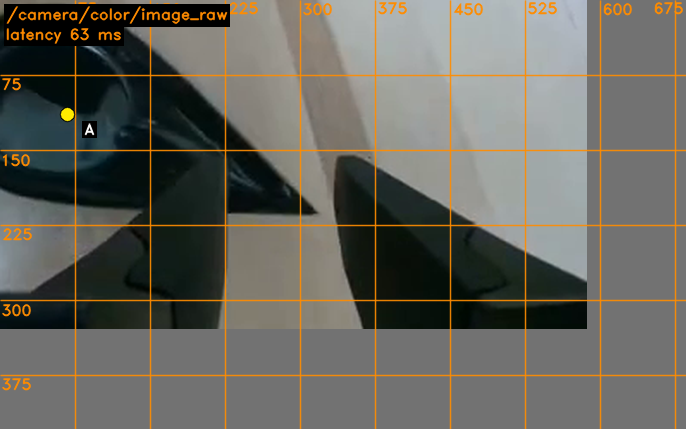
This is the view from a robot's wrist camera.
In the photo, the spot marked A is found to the left of the gripper.
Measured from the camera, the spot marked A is 14 cm away.
